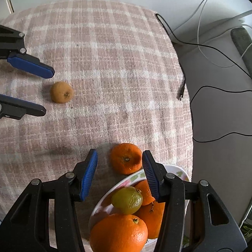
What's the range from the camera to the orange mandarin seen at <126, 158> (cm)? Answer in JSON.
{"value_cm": 12.7}
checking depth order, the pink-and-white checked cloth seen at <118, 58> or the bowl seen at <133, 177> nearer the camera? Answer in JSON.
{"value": "bowl"}
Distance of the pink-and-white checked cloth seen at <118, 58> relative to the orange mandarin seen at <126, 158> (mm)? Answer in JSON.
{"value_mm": 138}
